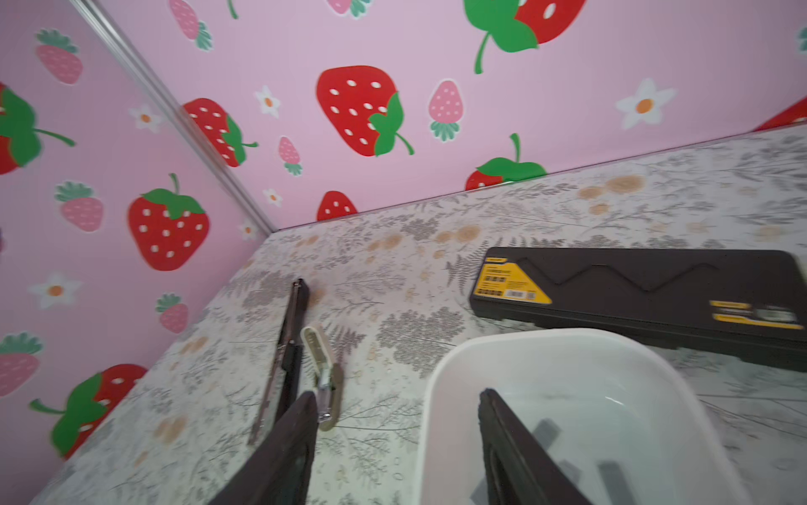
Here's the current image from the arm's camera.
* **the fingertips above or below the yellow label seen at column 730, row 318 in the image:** below
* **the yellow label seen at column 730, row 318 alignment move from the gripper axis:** 10 in to the right; 2 in down
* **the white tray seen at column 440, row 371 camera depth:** 9 in
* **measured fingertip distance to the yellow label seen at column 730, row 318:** 11 in
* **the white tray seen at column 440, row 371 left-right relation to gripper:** right
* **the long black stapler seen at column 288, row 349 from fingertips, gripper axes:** 6 in to the left; 9 in down; 9 in forward
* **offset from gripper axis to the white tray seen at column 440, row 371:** 1 in to the right; 4 in down
